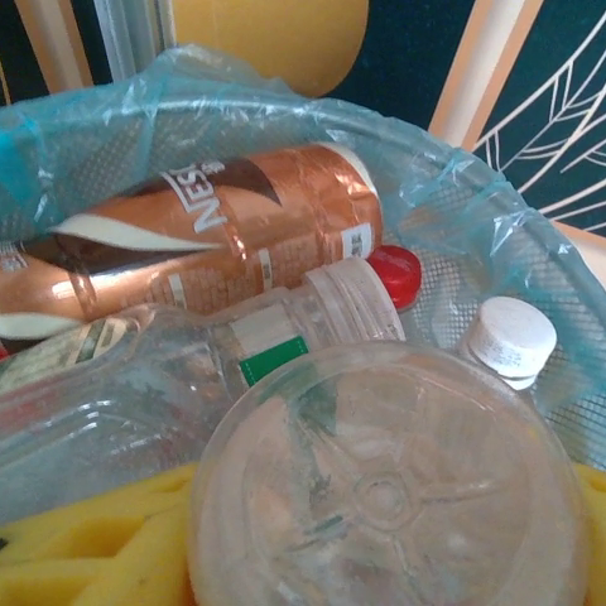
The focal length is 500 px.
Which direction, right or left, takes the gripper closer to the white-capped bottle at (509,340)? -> right
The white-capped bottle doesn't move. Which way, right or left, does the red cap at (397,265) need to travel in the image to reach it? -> right
